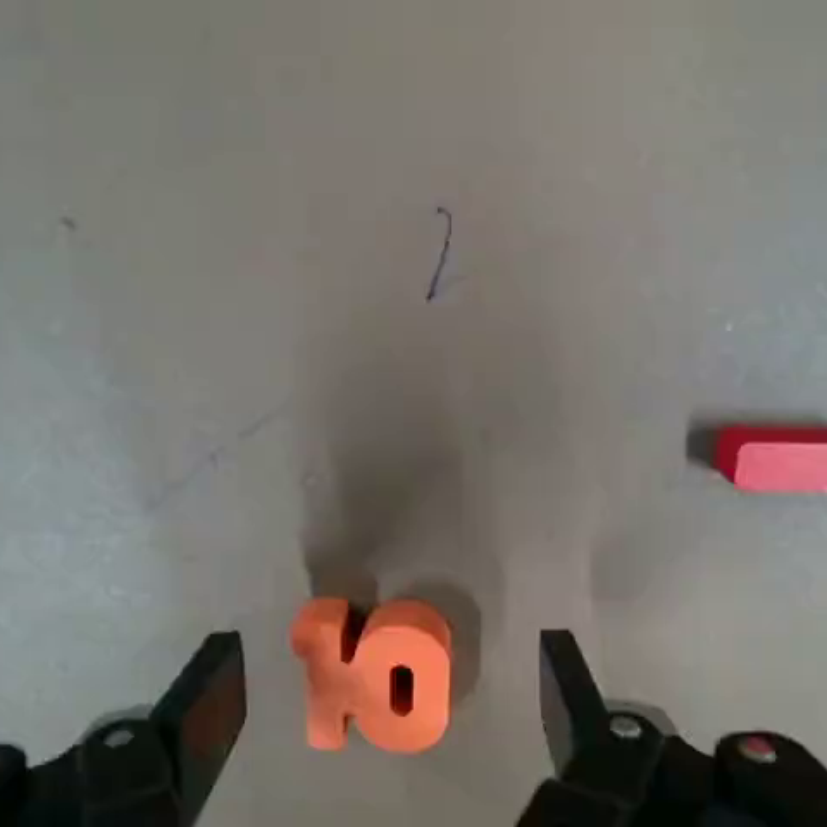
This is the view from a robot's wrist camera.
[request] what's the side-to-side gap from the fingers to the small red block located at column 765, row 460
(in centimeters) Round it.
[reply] Right 8 cm
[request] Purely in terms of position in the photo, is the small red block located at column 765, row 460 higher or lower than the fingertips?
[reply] Higher
